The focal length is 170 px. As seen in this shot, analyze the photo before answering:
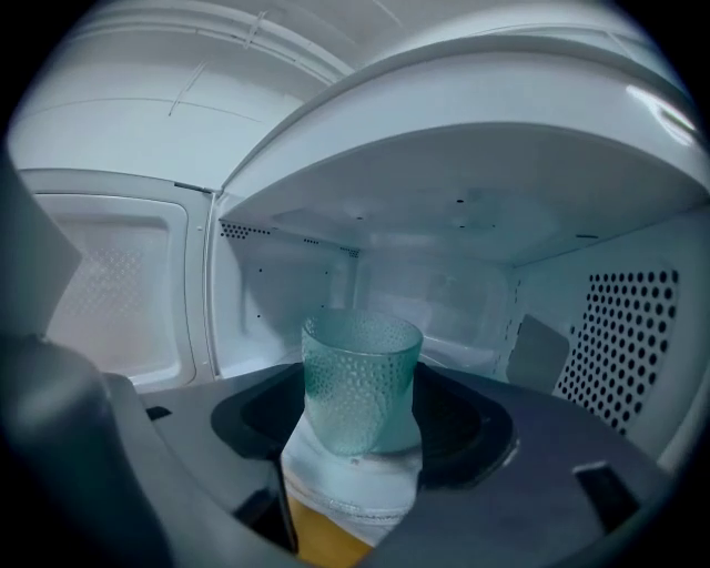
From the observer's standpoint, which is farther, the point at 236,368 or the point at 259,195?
the point at 236,368

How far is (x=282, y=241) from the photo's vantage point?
212 millimetres

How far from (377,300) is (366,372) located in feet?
0.872

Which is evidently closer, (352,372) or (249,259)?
(352,372)

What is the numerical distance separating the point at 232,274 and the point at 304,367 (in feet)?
0.464

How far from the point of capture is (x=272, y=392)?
0.195 ft

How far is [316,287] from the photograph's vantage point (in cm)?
29.2

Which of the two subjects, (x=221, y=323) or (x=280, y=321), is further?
(x=280, y=321)

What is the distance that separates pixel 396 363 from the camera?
0.074 m

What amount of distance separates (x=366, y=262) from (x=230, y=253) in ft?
0.824

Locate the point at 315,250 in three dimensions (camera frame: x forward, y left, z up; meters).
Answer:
(0.272, 0.068, 0.055)

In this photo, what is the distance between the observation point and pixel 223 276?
0.498 ft

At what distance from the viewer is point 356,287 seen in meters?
0.358

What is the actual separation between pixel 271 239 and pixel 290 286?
7.7 centimetres

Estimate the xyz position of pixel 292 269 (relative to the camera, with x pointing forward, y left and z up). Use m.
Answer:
(0.240, 0.096, 0.021)

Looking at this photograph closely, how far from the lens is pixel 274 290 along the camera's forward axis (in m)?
0.218

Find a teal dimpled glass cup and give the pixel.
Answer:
[361,382]

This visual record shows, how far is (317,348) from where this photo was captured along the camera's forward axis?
79 mm
